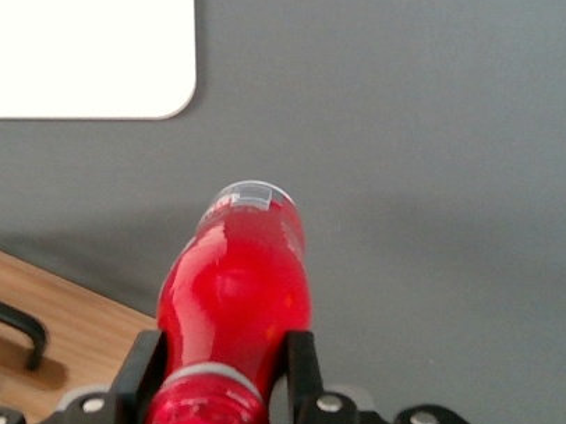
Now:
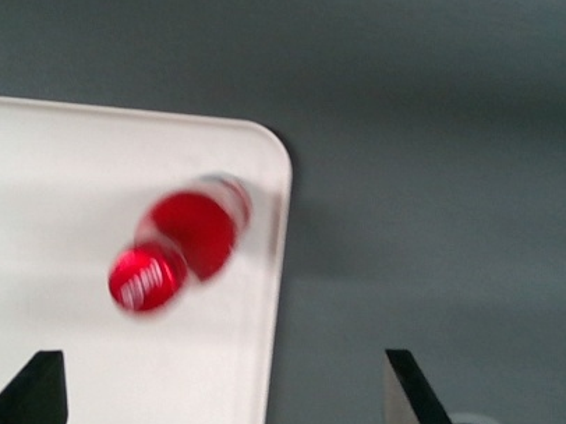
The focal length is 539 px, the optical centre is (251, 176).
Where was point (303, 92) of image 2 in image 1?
out of view
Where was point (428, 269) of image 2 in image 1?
out of view
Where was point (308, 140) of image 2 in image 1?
out of view
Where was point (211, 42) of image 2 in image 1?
out of view
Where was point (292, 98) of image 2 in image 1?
out of view
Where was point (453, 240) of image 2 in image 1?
out of view
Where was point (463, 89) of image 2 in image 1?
out of view
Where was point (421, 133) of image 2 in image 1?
out of view
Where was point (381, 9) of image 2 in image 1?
out of view
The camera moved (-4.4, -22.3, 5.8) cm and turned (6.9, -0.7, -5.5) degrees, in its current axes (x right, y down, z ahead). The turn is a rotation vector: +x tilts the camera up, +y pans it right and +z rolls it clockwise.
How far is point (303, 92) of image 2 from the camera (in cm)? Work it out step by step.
In image 1: out of view, so can't triangulate
Estimated depth: about 38.4 cm
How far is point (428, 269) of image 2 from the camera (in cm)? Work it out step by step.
In image 1: out of view, so can't triangulate
Estimated depth: about 39.0 cm
